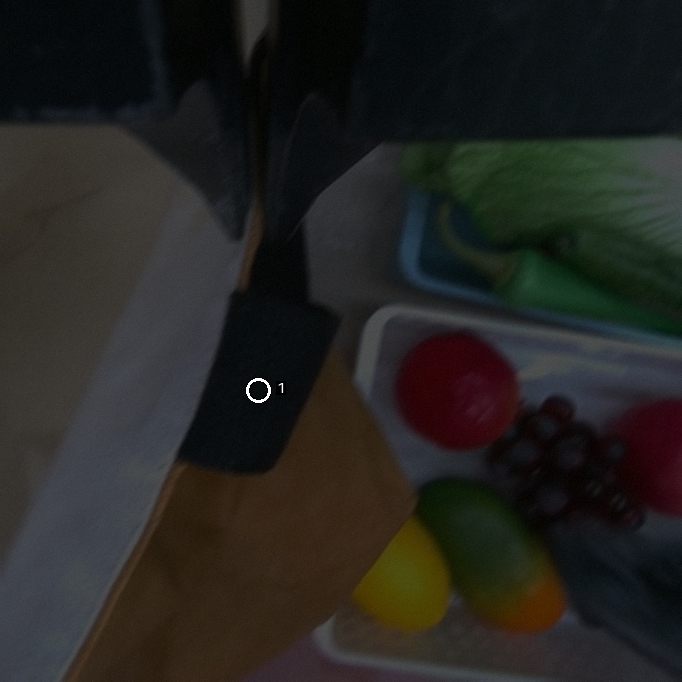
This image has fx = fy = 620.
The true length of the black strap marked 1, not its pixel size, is 3.8 centimeters.
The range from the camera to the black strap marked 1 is 12.4 centimeters.
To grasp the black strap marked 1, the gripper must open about 2.1 centimeters.
